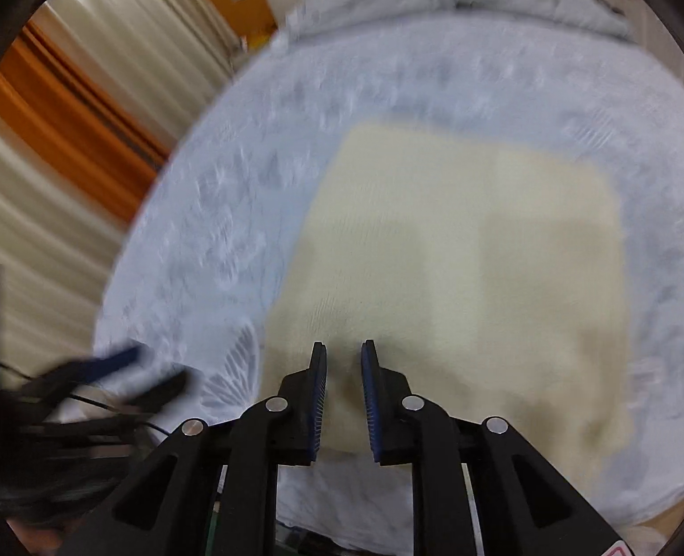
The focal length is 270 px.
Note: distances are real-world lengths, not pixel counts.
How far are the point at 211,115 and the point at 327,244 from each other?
2.429 feet

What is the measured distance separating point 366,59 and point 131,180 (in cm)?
121.1

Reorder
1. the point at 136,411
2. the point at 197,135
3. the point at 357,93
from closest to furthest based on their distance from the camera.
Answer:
1. the point at 136,411
2. the point at 357,93
3. the point at 197,135

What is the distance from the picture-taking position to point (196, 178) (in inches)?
18.79

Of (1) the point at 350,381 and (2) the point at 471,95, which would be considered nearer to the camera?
(1) the point at 350,381

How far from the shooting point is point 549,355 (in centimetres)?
15.1

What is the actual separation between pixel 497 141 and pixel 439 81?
0.183 metres

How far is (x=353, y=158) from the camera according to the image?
0.300 meters

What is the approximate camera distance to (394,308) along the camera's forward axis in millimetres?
210

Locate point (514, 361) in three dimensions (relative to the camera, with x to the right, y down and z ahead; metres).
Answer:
(0.122, 0.058, 0.160)

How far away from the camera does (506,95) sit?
10.77 inches

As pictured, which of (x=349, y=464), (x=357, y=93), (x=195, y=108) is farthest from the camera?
(x=195, y=108)

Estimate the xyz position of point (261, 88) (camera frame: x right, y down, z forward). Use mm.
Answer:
(-221, -518, 600)

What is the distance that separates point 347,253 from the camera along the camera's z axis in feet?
0.811

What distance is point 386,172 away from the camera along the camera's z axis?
0.898 ft

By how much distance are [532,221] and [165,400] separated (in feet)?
0.949

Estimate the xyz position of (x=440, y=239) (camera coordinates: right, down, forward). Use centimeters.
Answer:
(8.3, -3.2, 22.1)

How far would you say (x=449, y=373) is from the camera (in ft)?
0.574

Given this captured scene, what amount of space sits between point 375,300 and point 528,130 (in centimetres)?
27.4

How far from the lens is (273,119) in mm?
457

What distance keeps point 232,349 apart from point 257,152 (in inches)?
12.79

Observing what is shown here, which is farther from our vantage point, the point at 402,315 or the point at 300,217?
the point at 300,217

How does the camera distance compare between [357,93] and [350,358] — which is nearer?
[350,358]
